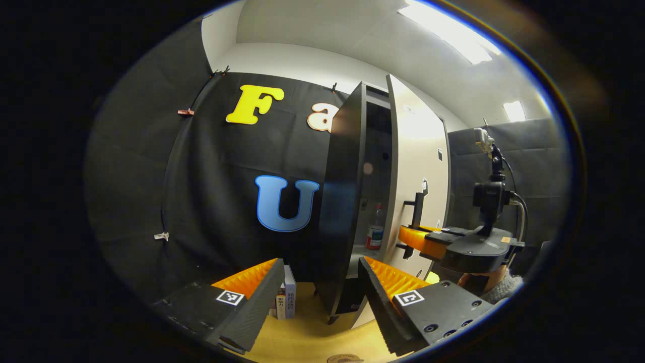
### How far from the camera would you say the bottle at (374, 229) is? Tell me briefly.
The bottle at (374, 229) has a depth from the camera of 54.5 cm.

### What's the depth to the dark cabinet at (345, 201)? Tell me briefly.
Looking through the camera, the dark cabinet at (345, 201) is about 42.3 cm away.

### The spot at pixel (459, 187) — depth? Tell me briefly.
The camera is separated from the spot at pixel (459, 187) by 95.9 cm.

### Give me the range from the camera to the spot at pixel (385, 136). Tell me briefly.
The spot at pixel (385, 136) is at a depth of 74.2 cm.

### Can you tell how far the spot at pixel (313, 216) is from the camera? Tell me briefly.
From where the picture was taken, the spot at pixel (313, 216) is about 79.8 cm away.

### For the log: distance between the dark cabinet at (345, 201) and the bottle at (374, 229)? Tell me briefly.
The dark cabinet at (345, 201) and the bottle at (374, 229) sit about 22.4 cm from each other.

